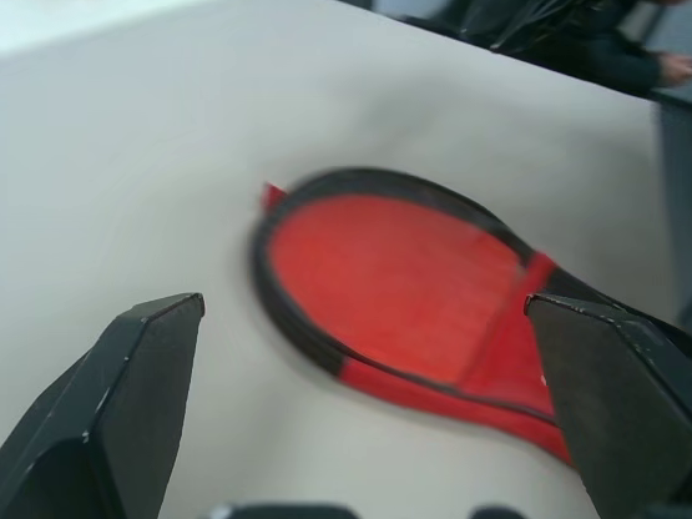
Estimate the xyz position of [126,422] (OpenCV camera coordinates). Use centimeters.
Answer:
(-2.9, 2.1, 6.3)

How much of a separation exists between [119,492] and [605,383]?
71 mm

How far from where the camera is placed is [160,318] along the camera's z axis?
0.078 meters

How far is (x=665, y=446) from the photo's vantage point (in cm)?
6.4

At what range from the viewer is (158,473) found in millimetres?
73

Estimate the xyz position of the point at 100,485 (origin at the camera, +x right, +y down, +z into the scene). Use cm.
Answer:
(-3.0, 2.8, 5.9)

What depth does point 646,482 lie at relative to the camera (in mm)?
67

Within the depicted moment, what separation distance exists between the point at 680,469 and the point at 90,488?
2.87 inches

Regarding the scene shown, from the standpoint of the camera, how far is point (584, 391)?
0.083 metres

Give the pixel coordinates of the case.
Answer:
(403,283)

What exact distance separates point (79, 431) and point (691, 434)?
0.074m

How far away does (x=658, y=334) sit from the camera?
0.075 meters

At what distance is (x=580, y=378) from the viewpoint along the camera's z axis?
0.277 feet

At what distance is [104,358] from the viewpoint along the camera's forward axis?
6.6 cm
